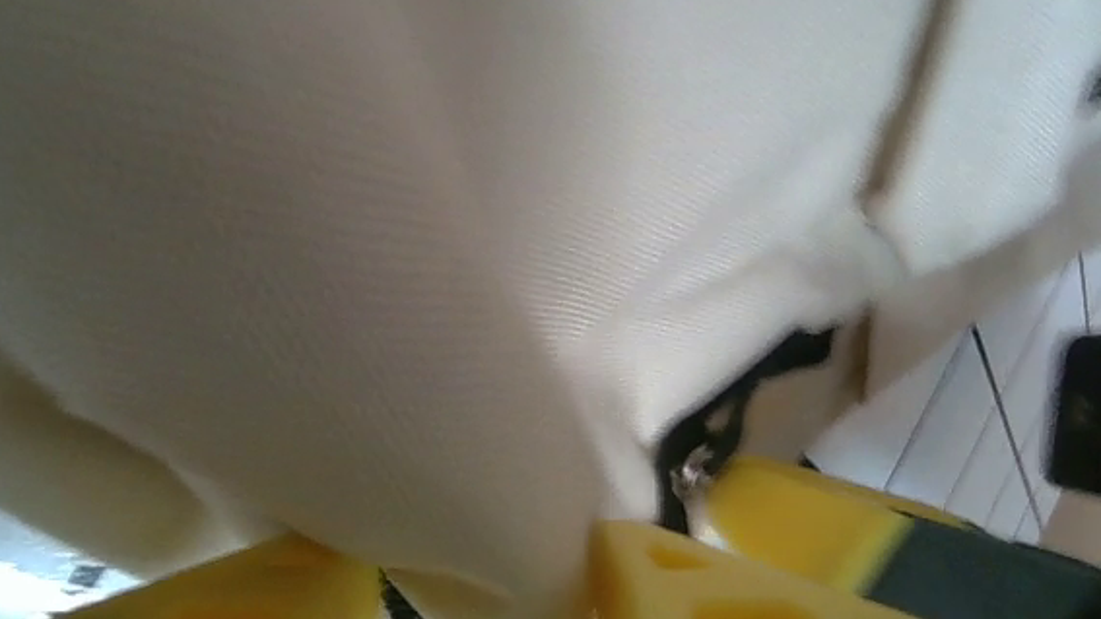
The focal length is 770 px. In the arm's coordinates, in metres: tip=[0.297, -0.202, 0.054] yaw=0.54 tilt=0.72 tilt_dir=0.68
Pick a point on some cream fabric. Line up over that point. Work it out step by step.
Cream fabric: pixel (498, 445)
Spot straight below the gripper: (487, 553)
Error right in the image: about -0.002 m
Error up in the image: about 0.019 m
Image right, in the arm's axes = (cos(yaw), sin(yaw)) = (cos(0.54), sin(0.54)) = (0.858, 0.514)
Image up, in the arm's axes = (-sin(yaw), cos(yaw)) = (-0.514, 0.858)
Move = error right * image right + error up * image up = -0.002 * (0.858, 0.514) + 0.019 * (-0.514, 0.858) = (-0.011, 0.015) m
Goal = tip + move = (0.297, -0.202) + (-0.011, 0.015) = (0.286, -0.187) m
Distance to move = sqrt((-0.011)^2 + 0.015^2) = 0.019 m
Lined up before the move (within 0.02 m)? 0.019 < 0.02, so yes
